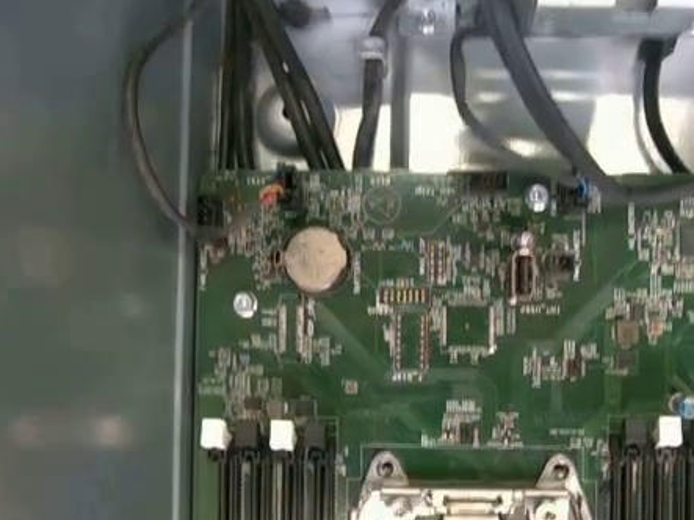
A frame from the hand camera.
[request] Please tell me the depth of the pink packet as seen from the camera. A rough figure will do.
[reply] I can't tell, because I don't see any pink packet.
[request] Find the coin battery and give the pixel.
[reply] (317, 259)
